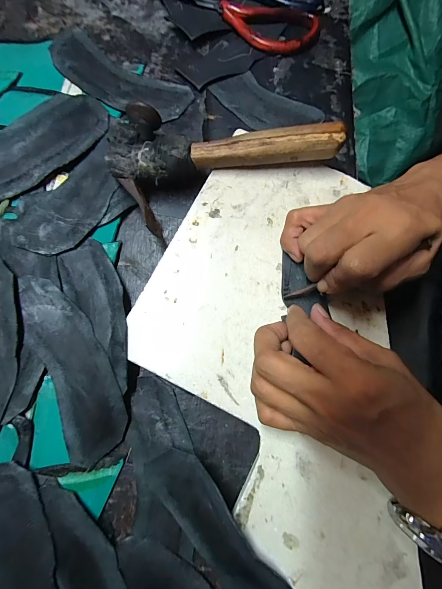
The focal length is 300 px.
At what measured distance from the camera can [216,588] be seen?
207 mm

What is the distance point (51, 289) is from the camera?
23.4cm

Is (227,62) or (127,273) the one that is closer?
(127,273)

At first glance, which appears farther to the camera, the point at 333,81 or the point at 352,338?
the point at 333,81

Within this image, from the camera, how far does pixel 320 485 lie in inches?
8.03

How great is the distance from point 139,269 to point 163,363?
0.09 m

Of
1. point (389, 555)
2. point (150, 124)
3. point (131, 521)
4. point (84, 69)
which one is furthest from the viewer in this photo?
point (84, 69)

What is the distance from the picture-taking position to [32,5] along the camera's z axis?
0.32 meters

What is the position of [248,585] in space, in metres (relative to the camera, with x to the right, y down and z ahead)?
(0.019, 0.197, 0.199)

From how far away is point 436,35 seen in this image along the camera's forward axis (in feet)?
2.43

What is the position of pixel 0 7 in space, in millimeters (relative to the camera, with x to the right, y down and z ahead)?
(-235, -307, 315)

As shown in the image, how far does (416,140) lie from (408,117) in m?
0.07

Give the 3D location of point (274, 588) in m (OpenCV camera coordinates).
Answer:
(0.035, 0.195, 0.196)

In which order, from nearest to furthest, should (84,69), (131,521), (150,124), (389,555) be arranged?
(389,555)
(131,521)
(150,124)
(84,69)

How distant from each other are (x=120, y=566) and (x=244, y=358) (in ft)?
0.55

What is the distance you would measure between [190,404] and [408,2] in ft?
3.35

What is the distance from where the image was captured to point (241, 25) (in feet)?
1.00

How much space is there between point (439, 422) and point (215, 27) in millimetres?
399

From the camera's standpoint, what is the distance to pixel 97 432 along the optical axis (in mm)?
219

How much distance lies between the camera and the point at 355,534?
0.20m

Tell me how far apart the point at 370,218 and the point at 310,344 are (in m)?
0.09

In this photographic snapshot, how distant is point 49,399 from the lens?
0.22m

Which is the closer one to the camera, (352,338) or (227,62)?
(352,338)
